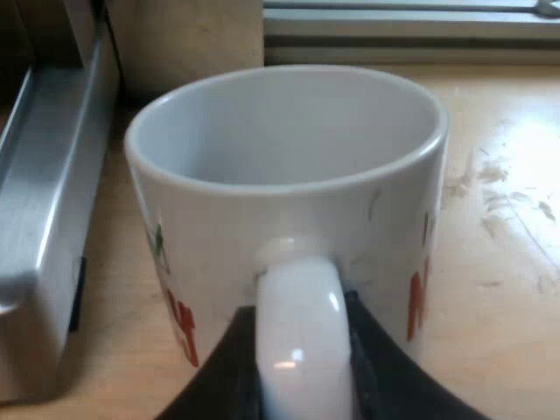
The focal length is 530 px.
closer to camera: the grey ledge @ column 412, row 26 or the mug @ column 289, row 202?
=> the mug
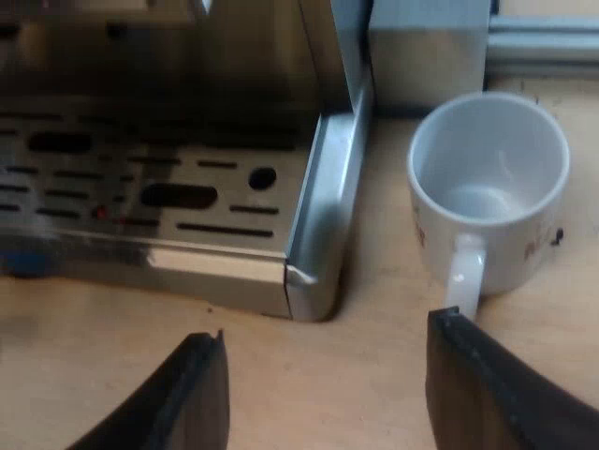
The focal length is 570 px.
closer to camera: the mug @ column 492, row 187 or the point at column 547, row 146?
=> the point at column 547, row 146
